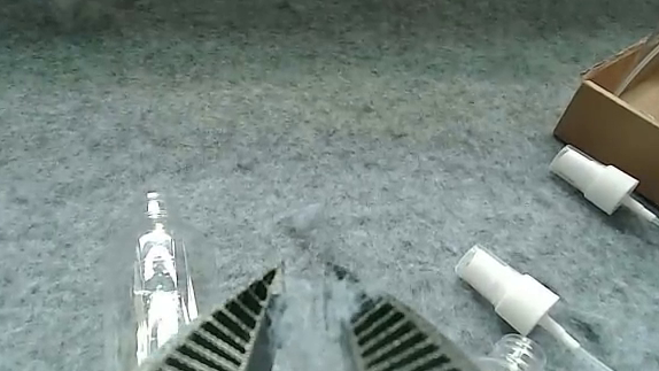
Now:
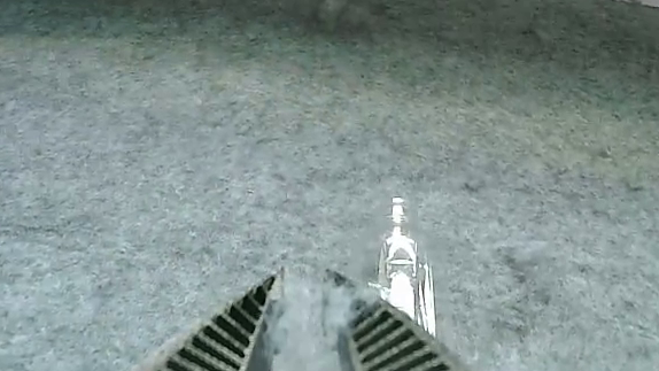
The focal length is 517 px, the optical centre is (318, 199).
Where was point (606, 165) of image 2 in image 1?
[372, 119]
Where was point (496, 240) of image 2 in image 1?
[275, 214]
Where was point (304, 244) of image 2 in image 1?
[59, 269]
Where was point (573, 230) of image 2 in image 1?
[348, 186]
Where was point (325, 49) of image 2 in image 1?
[66, 51]
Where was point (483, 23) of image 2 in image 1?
[239, 3]
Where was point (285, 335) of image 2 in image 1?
moved
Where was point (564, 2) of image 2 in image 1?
out of view
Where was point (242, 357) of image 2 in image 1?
on the gripper
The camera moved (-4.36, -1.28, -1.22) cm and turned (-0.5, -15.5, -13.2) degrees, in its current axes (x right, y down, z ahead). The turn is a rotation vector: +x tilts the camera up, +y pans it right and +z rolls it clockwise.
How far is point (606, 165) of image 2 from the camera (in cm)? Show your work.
Same point in image 1: (372, 119)
Lens distortion: small
Corrected for the turn = (372, 119) rotated by (0.5, 15.5, 13.2) degrees = (540, 141)
Parallax in x = 540 - 606 = -66 px
Pixels from centre = 540 - 318 = 222 px
Depth = (focal length · move right - pixels from centre · move ahead) / parallax = (517 · (-4.36) - 222 · (-1.22)) / (-66) = (-2254.12 - (-270.84)) / (-66) = -1983.28 / (-66) = 30.0 cm
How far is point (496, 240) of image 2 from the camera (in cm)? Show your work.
Same point in image 1: (275, 214)
Lens distortion: small
Corrected for the turn = (275, 214) rotated by (0.5, 15.5, 13.2) degrees = (413, 216)
Parallax in x = 413 - 496 = -83 px
Pixels from centre = 413 - 318 = 95 px
Depth = (focal length · move right - pixels from centre · move ahead) / parallax = (517 · (-4.36) - 95 · (-1.22)) / (-83) = (-2254.12 - (-115.9)) / (-83) = -2138.22 / (-83) = 25.8 cm
